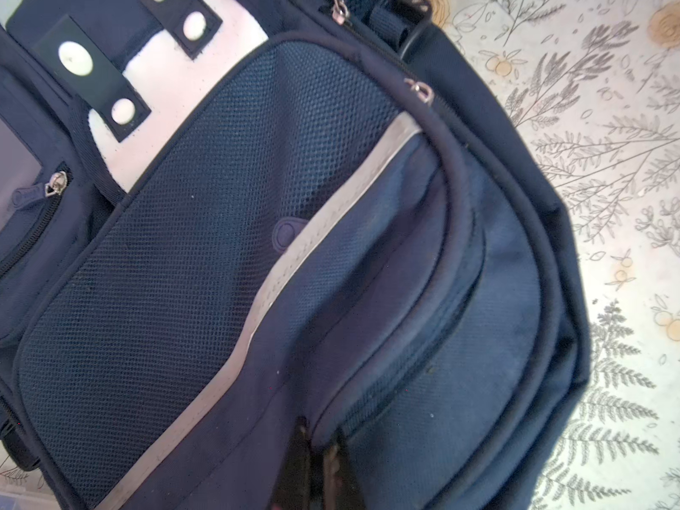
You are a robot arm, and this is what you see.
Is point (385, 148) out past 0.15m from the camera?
no
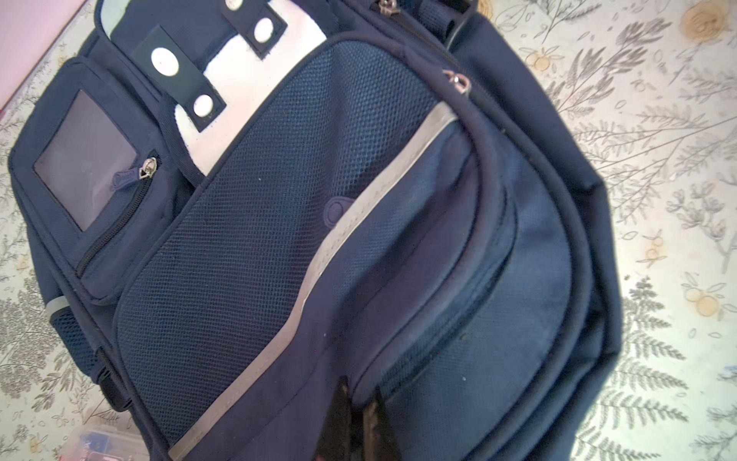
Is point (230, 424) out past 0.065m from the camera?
yes
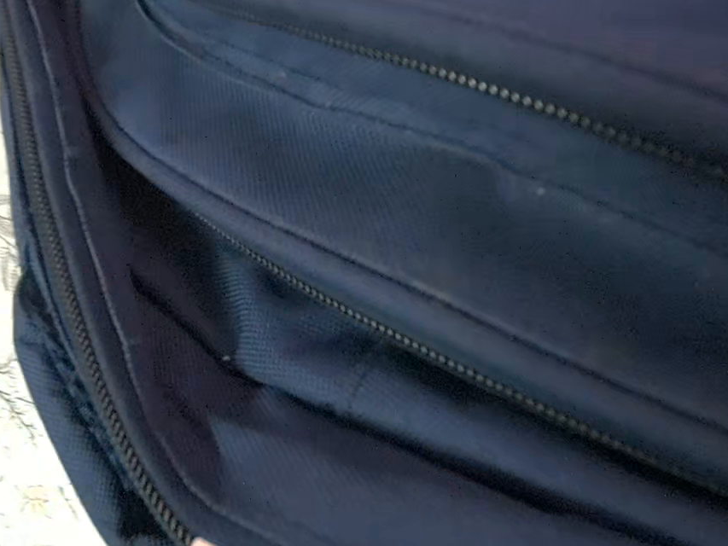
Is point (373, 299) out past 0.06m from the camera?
yes
